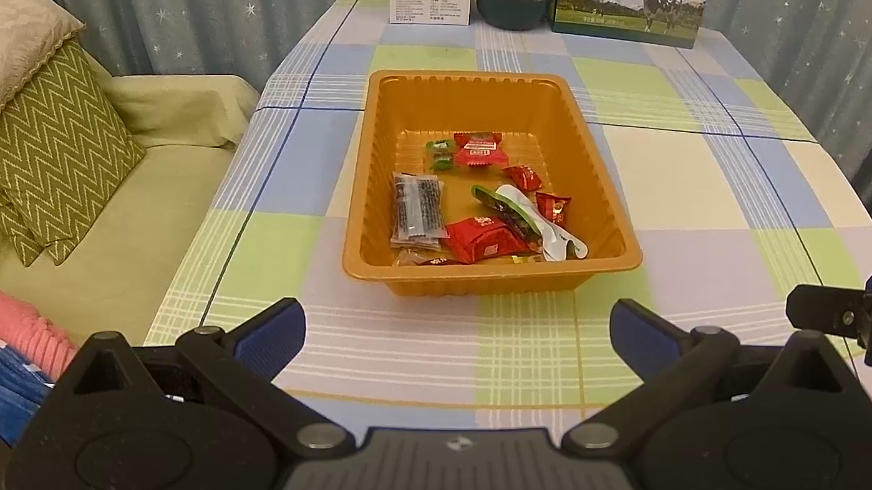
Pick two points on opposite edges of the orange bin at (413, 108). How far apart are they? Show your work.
Actual span: about 21.6 cm
Edges: (353, 182), (612, 182)
Span in pixels = 612 - 353 = 259 px
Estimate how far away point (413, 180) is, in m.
0.43
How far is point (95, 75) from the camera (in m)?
0.88
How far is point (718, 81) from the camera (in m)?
0.67
